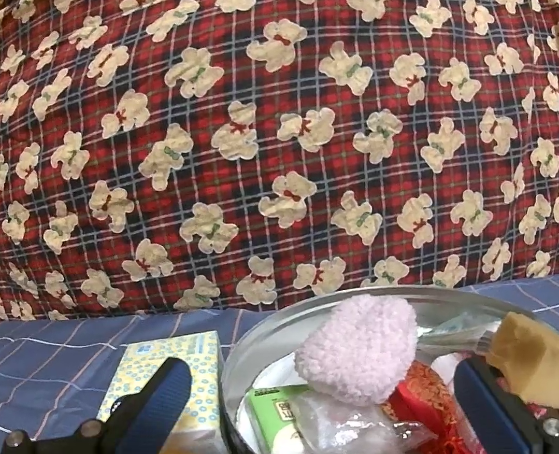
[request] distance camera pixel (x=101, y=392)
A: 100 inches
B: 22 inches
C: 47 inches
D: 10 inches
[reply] D: 10 inches
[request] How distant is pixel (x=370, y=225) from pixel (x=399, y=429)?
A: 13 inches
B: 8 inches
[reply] A: 13 inches
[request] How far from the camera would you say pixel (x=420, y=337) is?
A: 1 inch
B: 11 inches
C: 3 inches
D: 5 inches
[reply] B: 11 inches
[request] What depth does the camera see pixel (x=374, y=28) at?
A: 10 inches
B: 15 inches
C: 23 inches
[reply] B: 15 inches
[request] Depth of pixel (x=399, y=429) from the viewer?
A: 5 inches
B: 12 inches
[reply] A: 5 inches
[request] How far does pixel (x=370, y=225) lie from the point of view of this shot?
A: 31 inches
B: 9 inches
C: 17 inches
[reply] C: 17 inches
